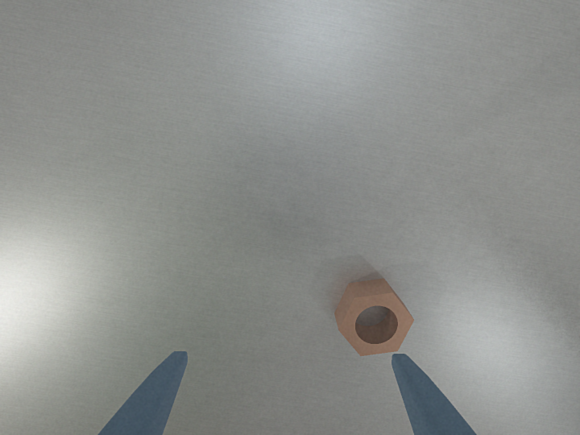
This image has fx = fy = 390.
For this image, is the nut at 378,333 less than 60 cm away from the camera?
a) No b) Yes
b) Yes
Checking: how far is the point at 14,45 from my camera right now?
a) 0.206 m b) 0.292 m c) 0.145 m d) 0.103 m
a) 0.206 m
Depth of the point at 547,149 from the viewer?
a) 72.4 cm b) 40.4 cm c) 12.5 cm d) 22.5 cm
d) 22.5 cm
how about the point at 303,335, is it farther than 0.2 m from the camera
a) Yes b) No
a) Yes
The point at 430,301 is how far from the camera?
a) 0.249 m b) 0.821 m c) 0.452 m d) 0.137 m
a) 0.249 m
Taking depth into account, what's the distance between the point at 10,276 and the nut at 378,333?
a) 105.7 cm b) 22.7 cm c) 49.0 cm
b) 22.7 cm
